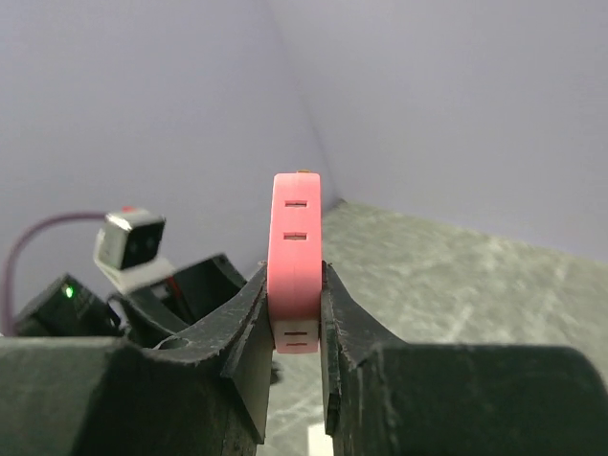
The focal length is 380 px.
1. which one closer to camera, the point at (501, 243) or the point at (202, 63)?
the point at (501, 243)
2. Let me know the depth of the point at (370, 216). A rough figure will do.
90 cm
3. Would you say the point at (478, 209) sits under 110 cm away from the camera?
yes
